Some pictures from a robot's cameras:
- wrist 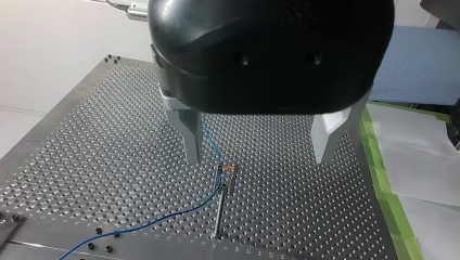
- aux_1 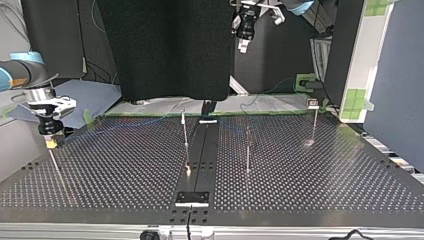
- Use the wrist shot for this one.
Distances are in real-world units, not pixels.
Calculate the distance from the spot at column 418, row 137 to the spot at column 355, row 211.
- about 41.9 centimetres
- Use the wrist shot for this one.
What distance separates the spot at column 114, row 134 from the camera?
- about 77.4 centimetres
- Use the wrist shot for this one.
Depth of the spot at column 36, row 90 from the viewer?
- about 179.4 centimetres
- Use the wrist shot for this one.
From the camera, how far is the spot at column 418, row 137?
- about 95.2 centimetres
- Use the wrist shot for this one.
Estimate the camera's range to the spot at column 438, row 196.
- about 75.5 centimetres
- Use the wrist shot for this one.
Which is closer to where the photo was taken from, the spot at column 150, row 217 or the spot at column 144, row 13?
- the spot at column 150, row 217
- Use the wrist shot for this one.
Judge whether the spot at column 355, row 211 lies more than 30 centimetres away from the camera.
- yes
